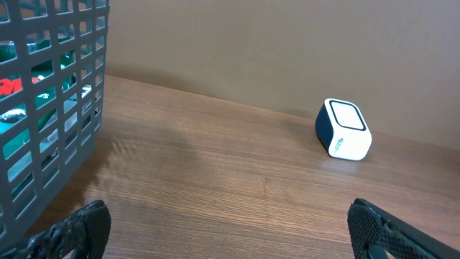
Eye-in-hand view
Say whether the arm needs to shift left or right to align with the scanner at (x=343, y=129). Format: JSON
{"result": "right"}
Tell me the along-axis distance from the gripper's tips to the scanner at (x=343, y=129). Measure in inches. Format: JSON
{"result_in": 14.0}
